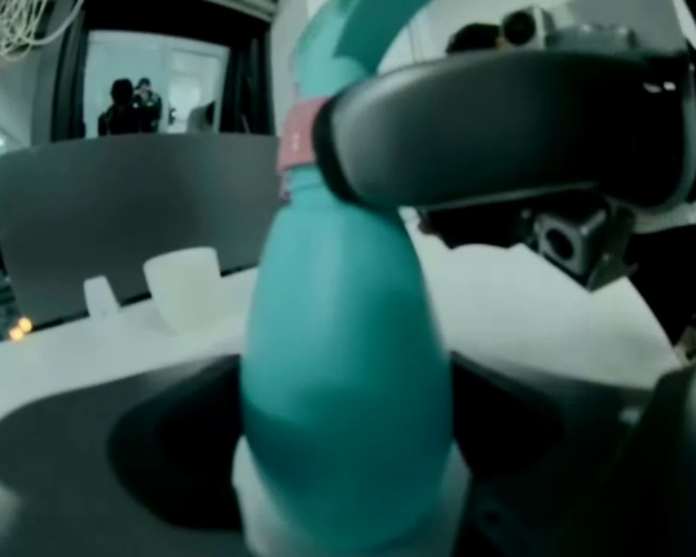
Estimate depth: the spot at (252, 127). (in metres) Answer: approx. 0.800 metres
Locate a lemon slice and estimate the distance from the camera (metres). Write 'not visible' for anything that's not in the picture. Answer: not visible
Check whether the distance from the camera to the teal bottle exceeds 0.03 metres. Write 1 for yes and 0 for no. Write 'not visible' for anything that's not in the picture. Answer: 1
